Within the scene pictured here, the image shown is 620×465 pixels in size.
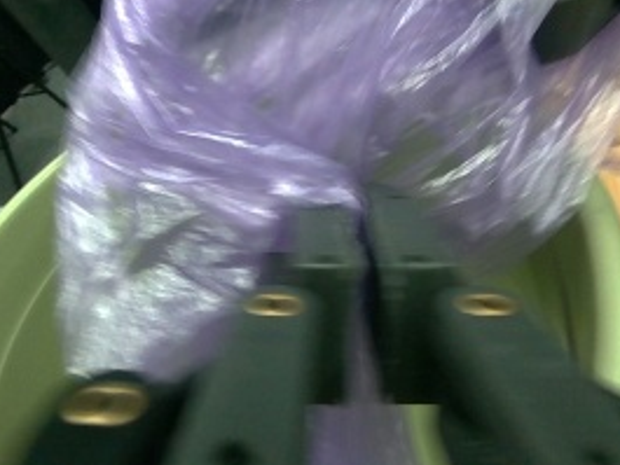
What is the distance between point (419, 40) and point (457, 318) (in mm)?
61

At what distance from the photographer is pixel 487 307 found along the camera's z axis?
7.2 centimetres

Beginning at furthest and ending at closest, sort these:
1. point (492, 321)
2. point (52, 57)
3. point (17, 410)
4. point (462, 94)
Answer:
1. point (52, 57)
2. point (17, 410)
3. point (462, 94)
4. point (492, 321)

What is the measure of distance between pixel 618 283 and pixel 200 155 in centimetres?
9.4

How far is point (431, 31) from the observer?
10.3cm

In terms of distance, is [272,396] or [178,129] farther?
[178,129]

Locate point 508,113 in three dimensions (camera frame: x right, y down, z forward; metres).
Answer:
(0.040, -0.024, 0.102)

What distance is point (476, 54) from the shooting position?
10.1 centimetres

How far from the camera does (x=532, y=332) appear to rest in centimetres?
6.6

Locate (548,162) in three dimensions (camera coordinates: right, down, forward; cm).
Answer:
(4.9, -1.4, 10.3)

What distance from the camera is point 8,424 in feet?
0.594

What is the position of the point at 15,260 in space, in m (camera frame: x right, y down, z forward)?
(-0.116, 0.011, 0.198)

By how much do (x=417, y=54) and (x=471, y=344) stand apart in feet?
0.209

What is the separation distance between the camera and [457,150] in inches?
4.06

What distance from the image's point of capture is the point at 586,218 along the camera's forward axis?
4.08 inches

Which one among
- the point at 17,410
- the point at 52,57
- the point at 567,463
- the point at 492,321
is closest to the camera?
the point at 567,463

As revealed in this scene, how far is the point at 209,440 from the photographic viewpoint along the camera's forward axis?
0.051m

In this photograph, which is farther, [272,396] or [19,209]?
[19,209]

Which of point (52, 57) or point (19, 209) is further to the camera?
point (52, 57)

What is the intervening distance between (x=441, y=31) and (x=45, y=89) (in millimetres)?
2094

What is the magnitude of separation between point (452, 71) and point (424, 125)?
12 millimetres

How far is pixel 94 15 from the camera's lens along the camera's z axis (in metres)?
1.313
